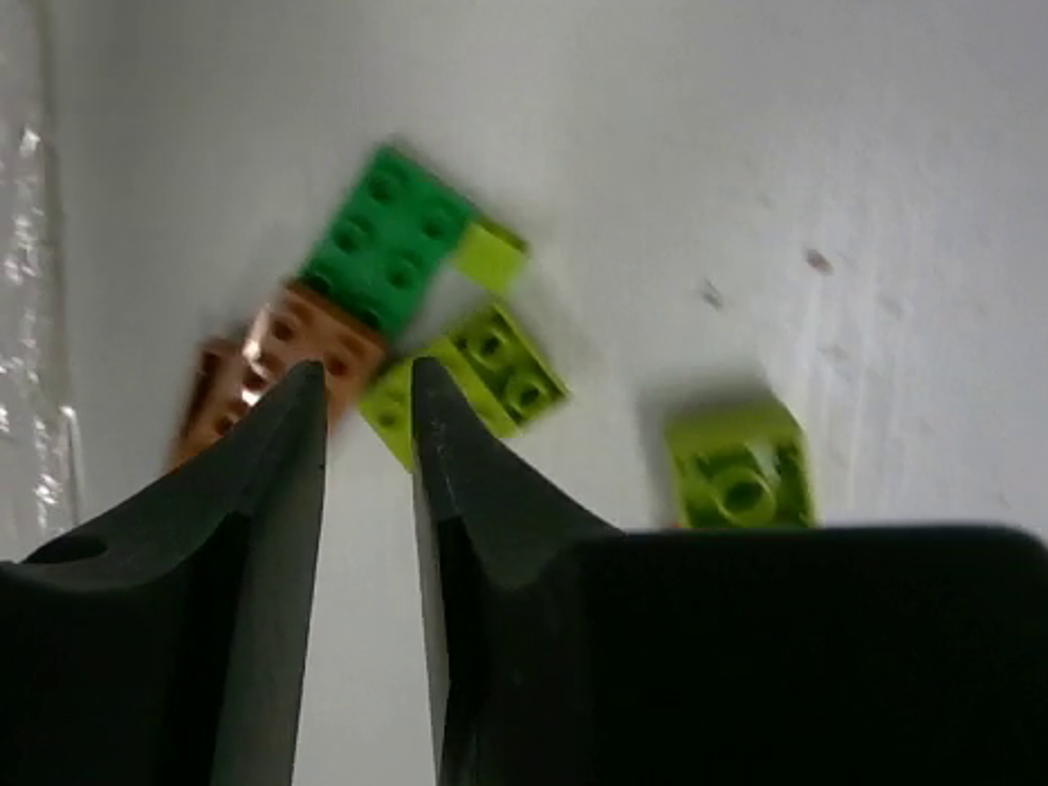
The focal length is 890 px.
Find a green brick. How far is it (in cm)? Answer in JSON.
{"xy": [741, 465], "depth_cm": 21.5}
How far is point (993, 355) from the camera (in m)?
0.22
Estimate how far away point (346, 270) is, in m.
0.23
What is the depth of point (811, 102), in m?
0.21
